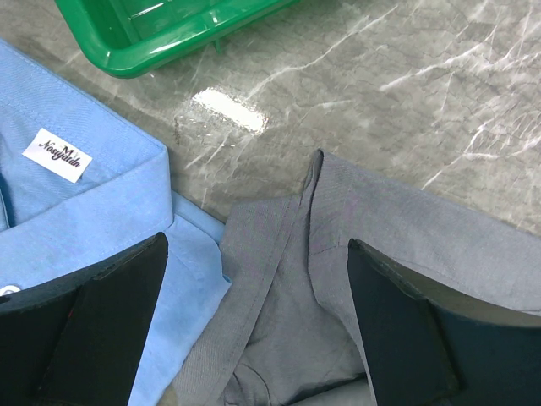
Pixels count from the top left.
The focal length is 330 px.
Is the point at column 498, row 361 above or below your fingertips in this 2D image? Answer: below
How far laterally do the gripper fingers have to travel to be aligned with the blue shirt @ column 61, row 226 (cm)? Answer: left: 12.0cm
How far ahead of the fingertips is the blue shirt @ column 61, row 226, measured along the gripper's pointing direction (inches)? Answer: approximately 1.3in
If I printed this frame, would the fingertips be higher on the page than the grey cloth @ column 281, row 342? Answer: yes
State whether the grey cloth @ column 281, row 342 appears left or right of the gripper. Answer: right
